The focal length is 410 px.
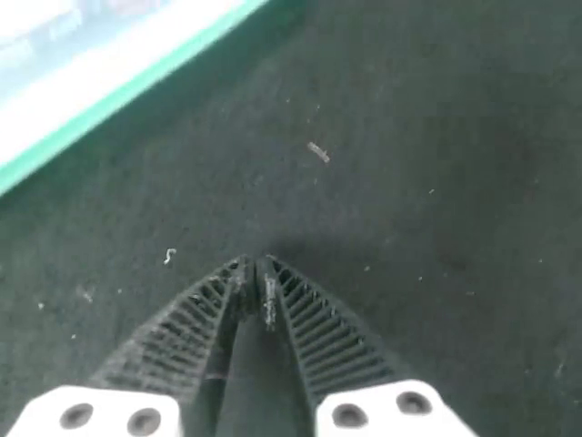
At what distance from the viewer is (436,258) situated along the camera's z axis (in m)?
0.155

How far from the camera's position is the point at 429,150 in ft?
0.519

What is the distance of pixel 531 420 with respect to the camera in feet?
0.503

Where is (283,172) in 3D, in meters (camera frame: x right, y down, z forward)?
(-0.001, -0.014, 0.150)

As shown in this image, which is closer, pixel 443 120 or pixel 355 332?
pixel 355 332

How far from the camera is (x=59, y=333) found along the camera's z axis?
13.5 cm

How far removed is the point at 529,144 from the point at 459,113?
3.1cm

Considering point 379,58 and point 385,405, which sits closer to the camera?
point 385,405

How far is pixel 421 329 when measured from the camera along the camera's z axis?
0.151 m

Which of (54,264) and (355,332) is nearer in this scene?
(355,332)

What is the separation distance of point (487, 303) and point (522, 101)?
0.081 metres

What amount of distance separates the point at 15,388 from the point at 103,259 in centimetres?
4.8

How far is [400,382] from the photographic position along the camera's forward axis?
0.082 m

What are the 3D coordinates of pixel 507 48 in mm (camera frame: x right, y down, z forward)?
(89, -65, 166)

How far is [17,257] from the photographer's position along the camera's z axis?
0.136 meters

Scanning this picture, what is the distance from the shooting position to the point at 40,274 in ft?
0.446

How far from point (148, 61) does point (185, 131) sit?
1.06 inches

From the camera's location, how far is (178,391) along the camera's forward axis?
8.2cm

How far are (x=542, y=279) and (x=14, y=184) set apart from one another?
0.192m

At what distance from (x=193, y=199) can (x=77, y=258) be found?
0.138ft

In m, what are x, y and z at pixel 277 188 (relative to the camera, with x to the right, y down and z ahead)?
(-0.003, -0.009, 0.149)
